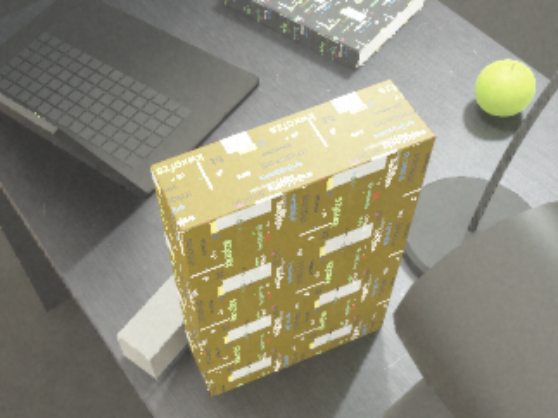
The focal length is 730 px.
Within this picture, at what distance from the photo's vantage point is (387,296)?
694mm

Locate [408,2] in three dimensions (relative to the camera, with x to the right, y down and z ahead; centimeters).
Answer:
(16.4, -26.5, 99.1)

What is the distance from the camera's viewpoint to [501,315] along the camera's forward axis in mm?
255

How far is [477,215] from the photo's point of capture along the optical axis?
776 mm

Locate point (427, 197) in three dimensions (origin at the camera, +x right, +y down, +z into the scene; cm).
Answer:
(16.0, -1.1, 82.5)

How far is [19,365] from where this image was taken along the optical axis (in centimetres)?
150.8

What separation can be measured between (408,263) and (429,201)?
7.5 centimetres

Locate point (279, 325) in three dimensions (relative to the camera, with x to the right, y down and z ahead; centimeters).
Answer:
(0.0, 10.2, 64.2)

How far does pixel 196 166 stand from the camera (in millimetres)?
500

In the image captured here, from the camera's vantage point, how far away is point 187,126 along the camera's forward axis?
2.932 ft

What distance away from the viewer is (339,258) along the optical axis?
23.33 inches

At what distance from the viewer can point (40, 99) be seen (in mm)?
922

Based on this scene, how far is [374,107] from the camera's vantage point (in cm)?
53.1
